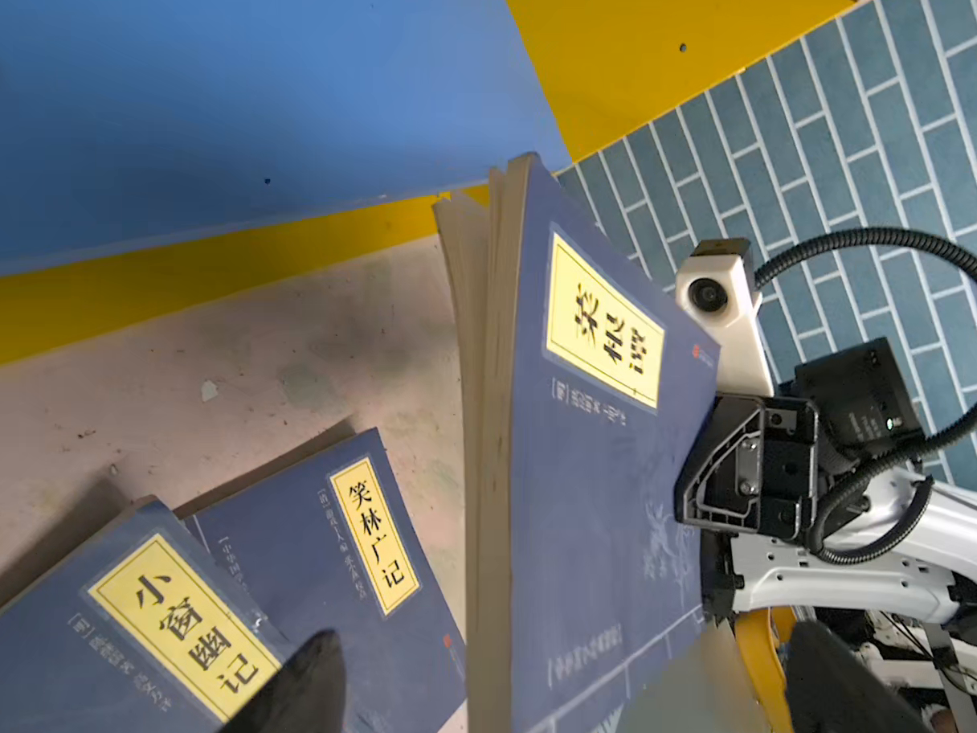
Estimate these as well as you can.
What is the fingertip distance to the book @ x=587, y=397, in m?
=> Distance is 0.066 metres.
